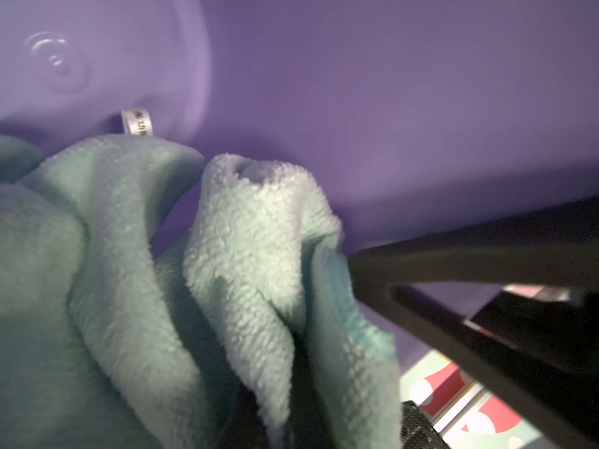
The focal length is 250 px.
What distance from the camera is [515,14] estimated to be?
0.059m

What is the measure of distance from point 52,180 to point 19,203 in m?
0.014

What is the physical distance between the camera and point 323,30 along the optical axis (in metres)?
0.091

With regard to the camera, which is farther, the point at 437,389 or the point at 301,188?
the point at 437,389

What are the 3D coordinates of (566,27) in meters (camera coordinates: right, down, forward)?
(0.053, -0.037, 0.056)

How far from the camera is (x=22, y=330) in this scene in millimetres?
59

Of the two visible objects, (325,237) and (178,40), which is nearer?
(325,237)

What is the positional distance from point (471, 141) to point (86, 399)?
0.118 m

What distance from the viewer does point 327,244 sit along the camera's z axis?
0.082m

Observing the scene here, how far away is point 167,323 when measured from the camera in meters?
0.067

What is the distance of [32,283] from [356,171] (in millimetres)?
104

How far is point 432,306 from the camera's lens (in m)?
0.083

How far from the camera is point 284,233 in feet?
0.234

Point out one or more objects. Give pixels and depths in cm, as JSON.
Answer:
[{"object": "cloth", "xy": [260, 232], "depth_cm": 6.8}]

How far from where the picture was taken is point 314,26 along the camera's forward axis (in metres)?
0.092

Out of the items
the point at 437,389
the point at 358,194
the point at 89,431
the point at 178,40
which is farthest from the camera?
the point at 437,389

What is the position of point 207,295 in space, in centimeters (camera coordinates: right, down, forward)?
(-2.6, 1.9, 6.9)

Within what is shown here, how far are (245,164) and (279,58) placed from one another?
58 mm
